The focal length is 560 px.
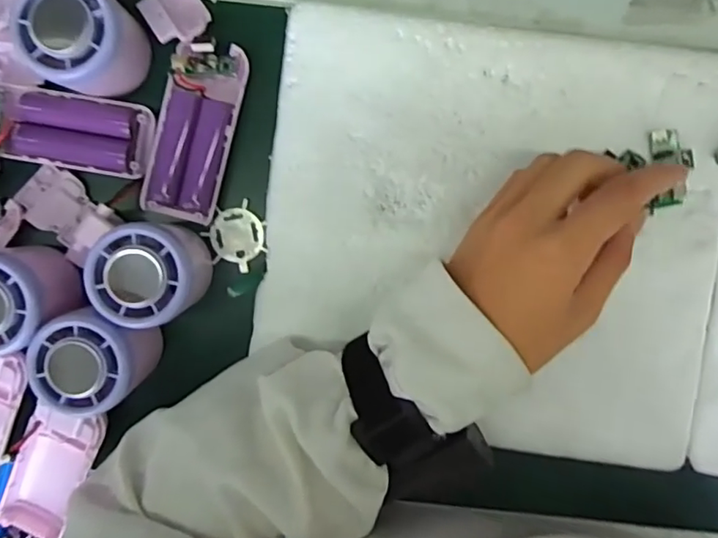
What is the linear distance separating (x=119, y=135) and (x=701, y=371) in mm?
380

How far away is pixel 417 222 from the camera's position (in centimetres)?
33.7

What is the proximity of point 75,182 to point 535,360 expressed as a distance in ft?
0.929

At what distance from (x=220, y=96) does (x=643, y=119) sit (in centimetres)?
24.9

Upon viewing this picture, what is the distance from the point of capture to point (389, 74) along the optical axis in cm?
32.9

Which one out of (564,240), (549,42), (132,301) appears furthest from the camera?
(549,42)

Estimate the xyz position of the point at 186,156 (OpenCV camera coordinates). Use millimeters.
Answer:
(-101, -66, 327)

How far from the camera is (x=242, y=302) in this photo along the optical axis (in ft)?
1.150

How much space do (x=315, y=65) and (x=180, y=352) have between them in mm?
191

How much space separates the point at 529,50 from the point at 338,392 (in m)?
0.224

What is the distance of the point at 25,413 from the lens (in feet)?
1.105

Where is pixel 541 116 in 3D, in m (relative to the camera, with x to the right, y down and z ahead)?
(0.109, -0.091, 0.332)

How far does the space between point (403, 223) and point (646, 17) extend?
192 mm

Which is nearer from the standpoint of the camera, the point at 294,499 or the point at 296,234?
the point at 294,499

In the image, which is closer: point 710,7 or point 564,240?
point 564,240

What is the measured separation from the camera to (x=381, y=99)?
331 millimetres

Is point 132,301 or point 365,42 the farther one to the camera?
point 365,42

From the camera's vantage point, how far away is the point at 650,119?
32.8 cm

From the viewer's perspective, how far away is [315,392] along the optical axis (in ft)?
0.952

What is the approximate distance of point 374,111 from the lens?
13.06 inches

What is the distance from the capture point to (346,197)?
336 millimetres

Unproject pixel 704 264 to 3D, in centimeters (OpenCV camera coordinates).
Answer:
(20.7, -0.3, 33.8)

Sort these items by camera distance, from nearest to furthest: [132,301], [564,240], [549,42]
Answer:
[564,240], [132,301], [549,42]
